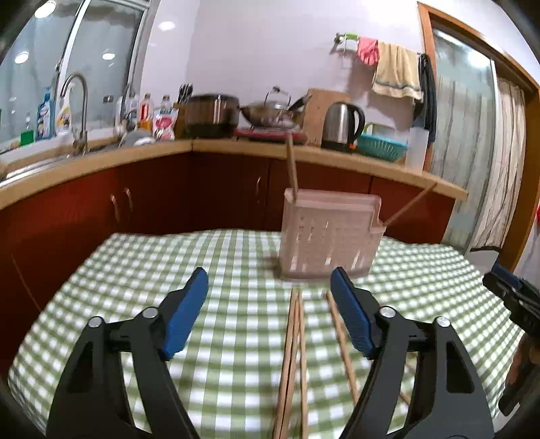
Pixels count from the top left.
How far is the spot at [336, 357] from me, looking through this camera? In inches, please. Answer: 8.4
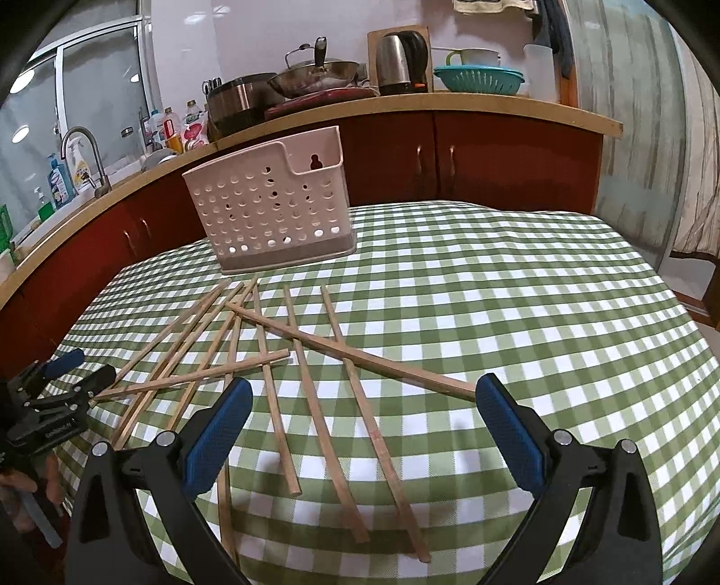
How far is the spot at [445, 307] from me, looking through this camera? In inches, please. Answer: 9.1
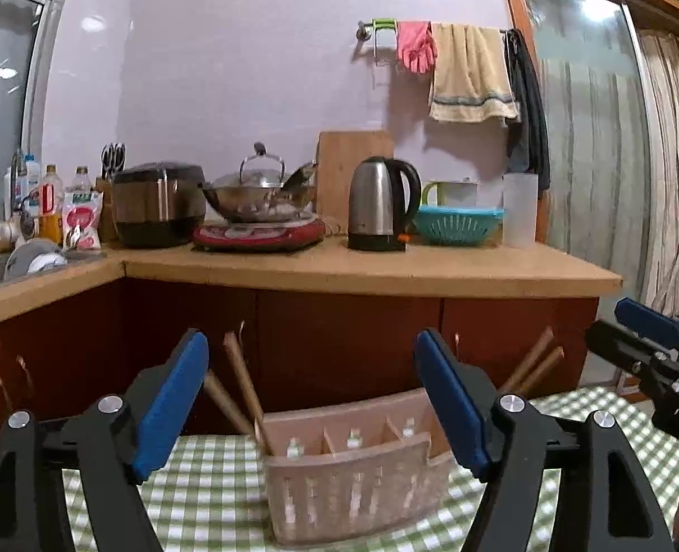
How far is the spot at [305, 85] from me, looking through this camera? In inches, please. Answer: 43.8
